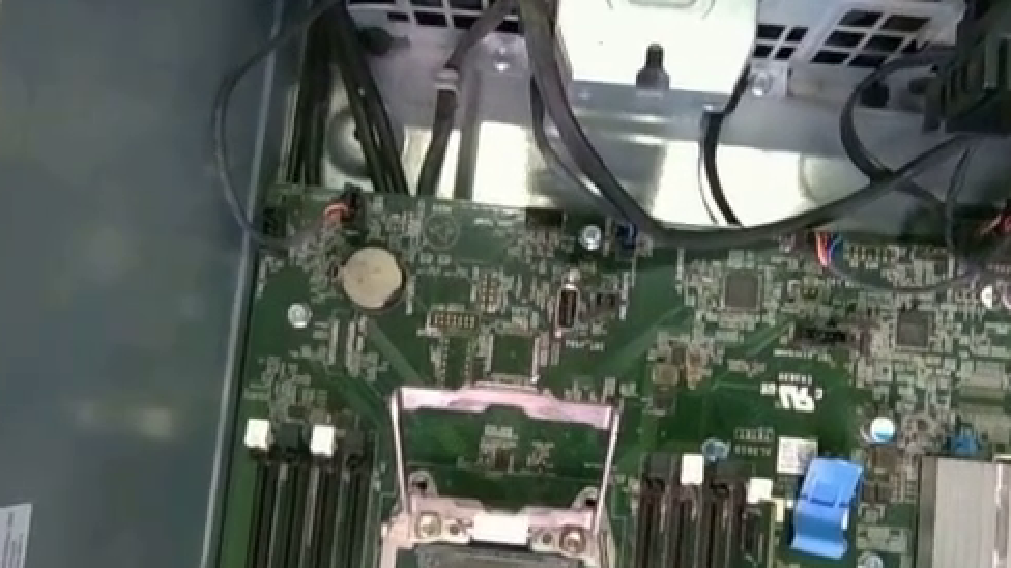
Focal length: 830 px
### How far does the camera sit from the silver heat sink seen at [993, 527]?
25.7 cm

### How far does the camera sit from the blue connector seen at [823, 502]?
26.4 cm

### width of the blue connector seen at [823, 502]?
1.8 cm

